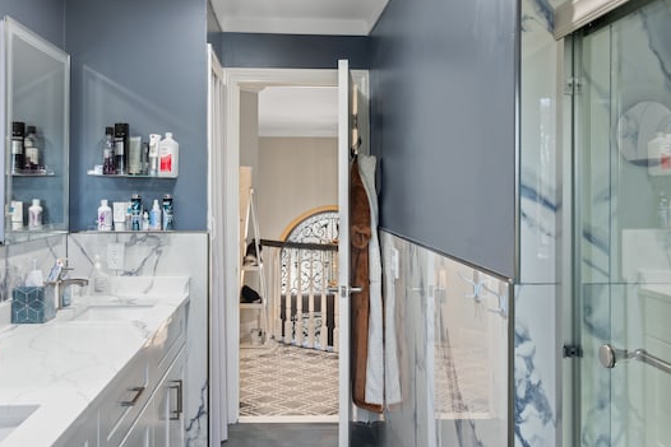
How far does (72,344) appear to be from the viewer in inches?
79.4

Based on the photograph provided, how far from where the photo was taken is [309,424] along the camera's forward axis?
3.92 metres

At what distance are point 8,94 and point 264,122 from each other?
6703 mm

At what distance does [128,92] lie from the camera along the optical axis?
3001 mm

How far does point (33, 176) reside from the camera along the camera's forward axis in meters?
2.55

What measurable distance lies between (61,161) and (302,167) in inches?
287

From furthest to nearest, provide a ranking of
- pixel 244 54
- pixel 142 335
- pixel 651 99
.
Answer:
pixel 244 54, pixel 142 335, pixel 651 99

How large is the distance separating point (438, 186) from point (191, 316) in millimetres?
1479

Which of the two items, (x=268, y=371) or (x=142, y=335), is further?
(x=268, y=371)

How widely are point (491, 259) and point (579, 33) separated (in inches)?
23.5

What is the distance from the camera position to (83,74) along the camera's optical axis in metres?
2.98

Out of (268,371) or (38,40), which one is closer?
(38,40)

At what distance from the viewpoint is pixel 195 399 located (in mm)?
3052

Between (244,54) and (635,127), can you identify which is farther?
(244,54)

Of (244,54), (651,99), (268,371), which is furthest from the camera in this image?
(268,371)

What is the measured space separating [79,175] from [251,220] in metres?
3.62

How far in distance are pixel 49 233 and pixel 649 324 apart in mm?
2363

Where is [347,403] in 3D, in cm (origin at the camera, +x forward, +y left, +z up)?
(314, -6, -90)

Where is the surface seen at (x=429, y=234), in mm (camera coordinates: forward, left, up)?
(2342, -347, -43)

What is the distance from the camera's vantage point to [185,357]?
3010 mm

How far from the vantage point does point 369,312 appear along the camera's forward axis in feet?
11.1

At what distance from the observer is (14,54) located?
7.69ft

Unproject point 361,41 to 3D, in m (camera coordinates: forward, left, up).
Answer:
(3.86, -0.16, 1.12)
